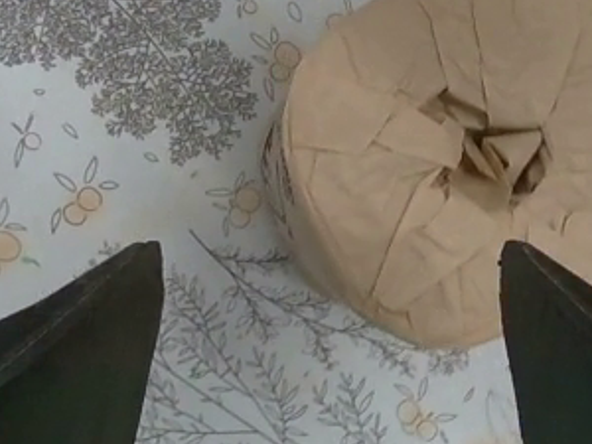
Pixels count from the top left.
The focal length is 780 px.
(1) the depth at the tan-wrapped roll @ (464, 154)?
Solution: 8.3 in
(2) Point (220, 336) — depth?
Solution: 12.1 in
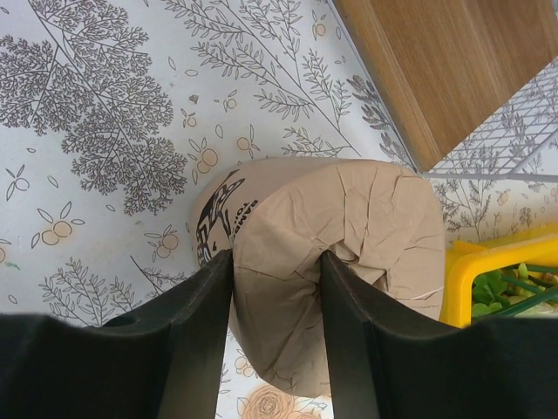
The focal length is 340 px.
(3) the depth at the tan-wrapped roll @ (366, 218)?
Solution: 5.5 in
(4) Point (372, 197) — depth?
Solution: 5.5 in
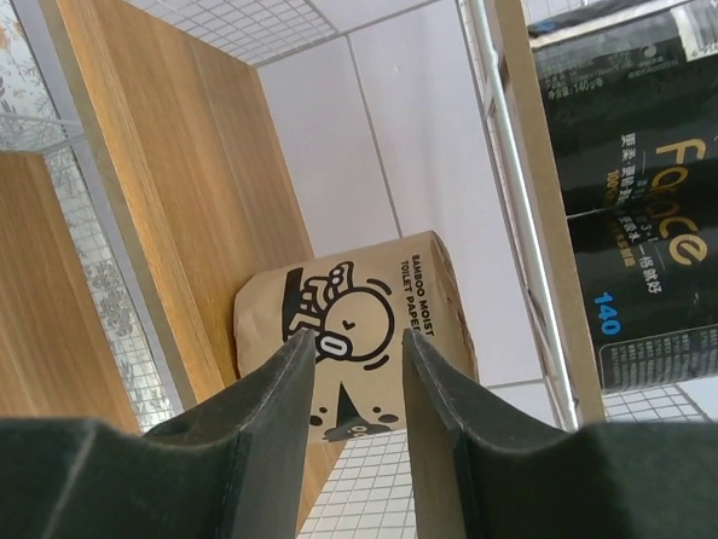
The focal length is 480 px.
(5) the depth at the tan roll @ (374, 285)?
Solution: 8.9 in
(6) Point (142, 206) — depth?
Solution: 8.1 in
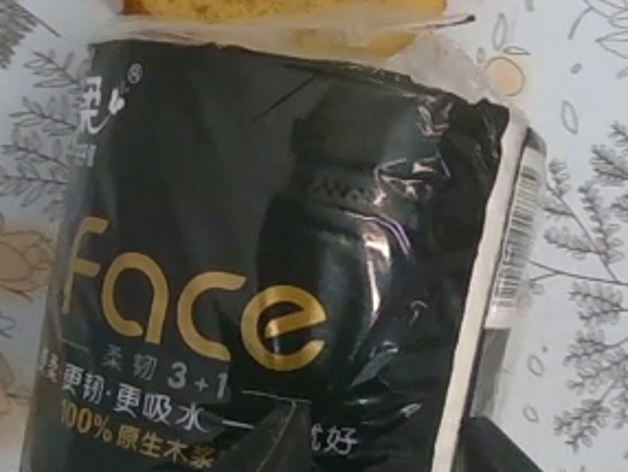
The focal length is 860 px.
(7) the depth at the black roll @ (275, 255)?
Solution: 5.8 in
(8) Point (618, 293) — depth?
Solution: 10.4 in
